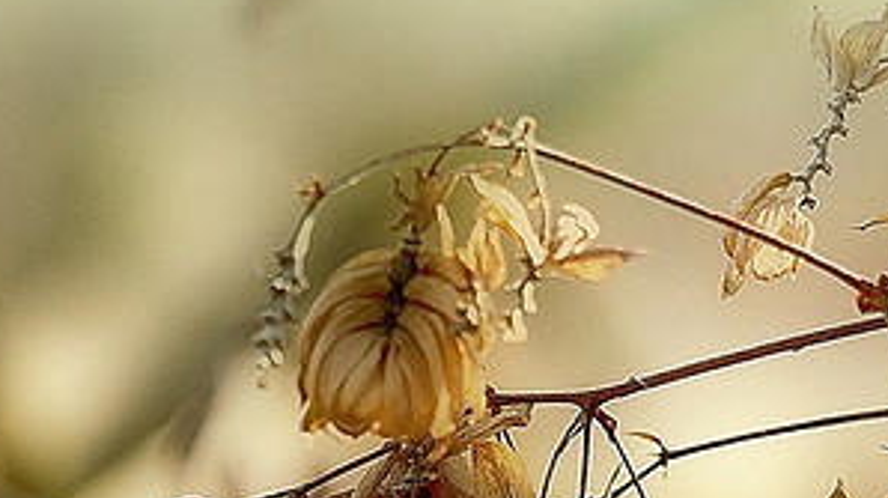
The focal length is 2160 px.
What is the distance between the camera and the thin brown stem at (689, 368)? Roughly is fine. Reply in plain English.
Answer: Roughly 27 cm from the viewpoint.
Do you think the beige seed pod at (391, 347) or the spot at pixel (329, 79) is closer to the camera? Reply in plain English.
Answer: Should be the beige seed pod at (391, 347).
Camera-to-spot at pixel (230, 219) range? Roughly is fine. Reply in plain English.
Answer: I'd estimate 36 cm.
